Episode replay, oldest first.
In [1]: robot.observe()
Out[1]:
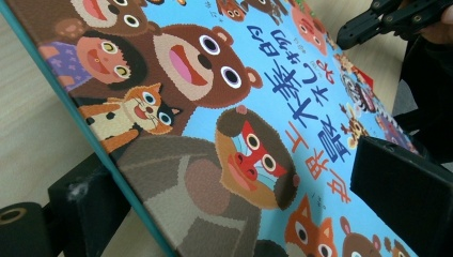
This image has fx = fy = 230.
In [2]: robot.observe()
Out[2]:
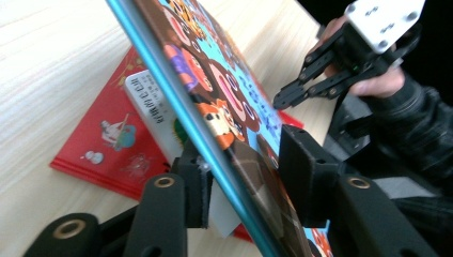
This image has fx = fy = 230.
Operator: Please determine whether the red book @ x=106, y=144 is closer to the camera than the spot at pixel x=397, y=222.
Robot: no
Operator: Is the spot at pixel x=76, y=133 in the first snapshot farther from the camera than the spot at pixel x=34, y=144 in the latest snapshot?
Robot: no
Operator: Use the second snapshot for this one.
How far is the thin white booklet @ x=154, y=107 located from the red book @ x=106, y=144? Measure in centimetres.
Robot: 5.4cm
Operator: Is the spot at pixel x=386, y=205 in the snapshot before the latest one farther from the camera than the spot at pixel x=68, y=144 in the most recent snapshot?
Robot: no
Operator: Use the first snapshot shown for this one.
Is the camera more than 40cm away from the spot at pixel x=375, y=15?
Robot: no
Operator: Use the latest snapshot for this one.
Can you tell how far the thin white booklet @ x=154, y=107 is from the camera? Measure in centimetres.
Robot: 21.8cm
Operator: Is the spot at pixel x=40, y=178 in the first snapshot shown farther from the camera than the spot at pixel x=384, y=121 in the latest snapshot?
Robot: no
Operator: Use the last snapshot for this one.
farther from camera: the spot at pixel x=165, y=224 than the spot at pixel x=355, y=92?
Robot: no
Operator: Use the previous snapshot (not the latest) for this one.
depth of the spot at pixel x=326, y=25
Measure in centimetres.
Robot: 30.6cm
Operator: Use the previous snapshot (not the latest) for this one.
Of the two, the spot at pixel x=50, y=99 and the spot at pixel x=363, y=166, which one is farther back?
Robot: the spot at pixel x=50, y=99
